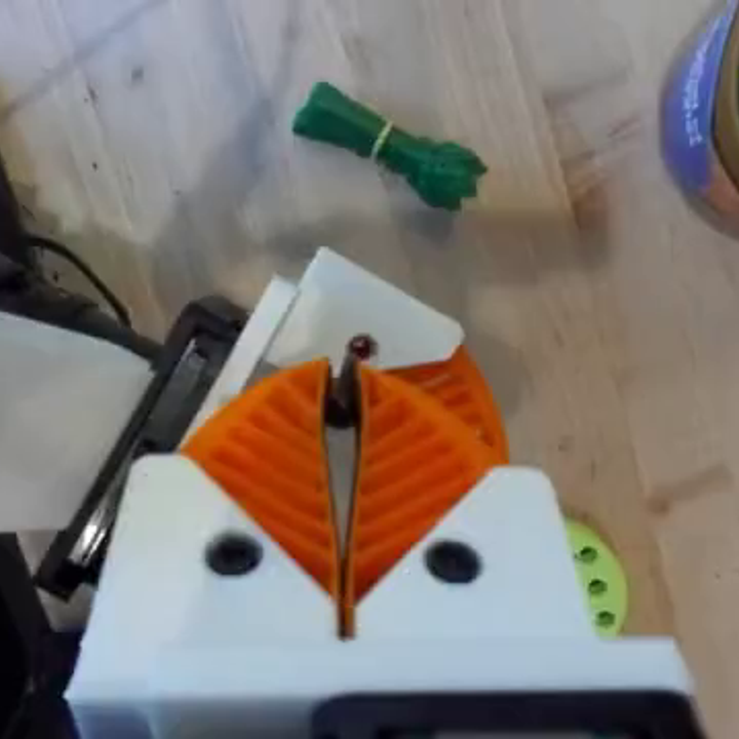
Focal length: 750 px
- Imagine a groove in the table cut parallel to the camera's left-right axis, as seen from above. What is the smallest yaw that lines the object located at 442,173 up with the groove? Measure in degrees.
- 29 deg.
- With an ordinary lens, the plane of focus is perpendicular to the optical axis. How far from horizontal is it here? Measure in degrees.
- 9 deg.
